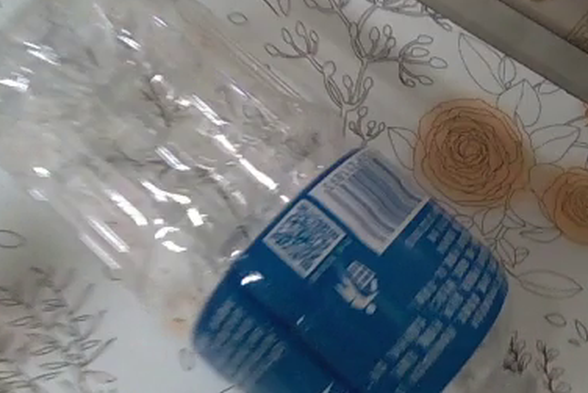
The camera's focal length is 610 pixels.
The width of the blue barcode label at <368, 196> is two centimetres.
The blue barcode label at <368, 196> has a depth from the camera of thirteen centimetres.
